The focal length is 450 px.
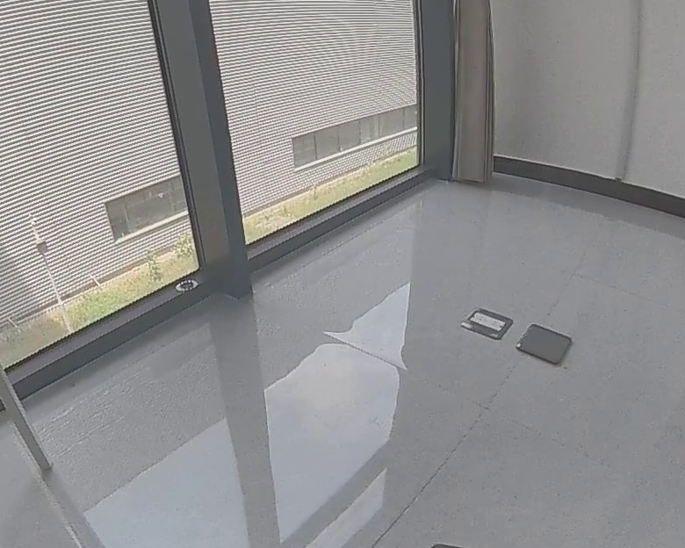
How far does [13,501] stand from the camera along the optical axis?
2.254ft

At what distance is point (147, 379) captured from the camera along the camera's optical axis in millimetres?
1062

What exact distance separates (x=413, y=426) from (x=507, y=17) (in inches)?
84.89

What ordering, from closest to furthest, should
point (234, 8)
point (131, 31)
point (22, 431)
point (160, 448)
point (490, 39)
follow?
1. point (22, 431)
2. point (160, 448)
3. point (131, 31)
4. point (234, 8)
5. point (490, 39)

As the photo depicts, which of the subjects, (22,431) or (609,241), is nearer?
(22,431)

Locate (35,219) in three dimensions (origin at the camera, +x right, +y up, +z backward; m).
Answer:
(-0.762, 0.161, -0.977)

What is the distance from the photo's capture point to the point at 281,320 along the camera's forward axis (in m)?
1.32

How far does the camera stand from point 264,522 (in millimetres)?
729

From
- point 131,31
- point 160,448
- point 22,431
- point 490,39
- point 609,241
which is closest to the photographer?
point 22,431

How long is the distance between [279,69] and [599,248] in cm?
136.0

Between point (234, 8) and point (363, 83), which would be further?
point (363, 83)

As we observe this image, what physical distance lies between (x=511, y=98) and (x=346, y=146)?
105.1 cm

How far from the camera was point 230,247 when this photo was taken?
133.8 centimetres

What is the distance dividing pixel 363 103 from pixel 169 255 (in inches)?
44.26

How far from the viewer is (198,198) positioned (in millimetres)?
1324

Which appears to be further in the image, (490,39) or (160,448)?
(490,39)

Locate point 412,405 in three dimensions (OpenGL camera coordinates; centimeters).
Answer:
(16.3, -28.7, -101.2)

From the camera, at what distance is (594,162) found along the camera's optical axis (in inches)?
90.50

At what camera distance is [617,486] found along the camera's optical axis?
2.661 ft

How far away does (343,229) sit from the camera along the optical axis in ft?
6.21

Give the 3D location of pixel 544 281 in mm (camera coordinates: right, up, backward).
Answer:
(672, -14, -1522)

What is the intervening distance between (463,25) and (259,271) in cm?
156.8

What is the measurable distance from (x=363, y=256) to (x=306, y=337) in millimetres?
532
